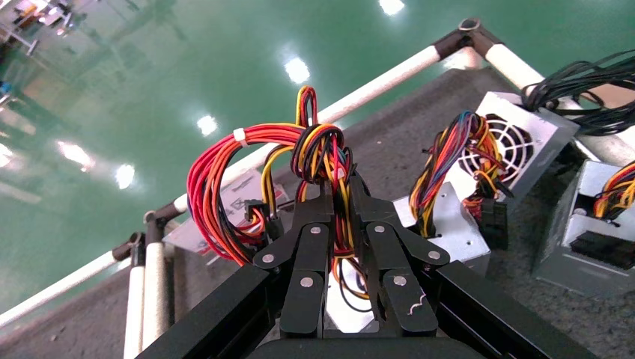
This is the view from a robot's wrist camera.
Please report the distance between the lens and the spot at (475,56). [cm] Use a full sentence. From the lens, the spot at (475,56) is about 54.5 cm away.
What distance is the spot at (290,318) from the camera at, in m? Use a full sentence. The spot at (290,318) is at a depth of 0.083 m.
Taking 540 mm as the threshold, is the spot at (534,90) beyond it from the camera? no
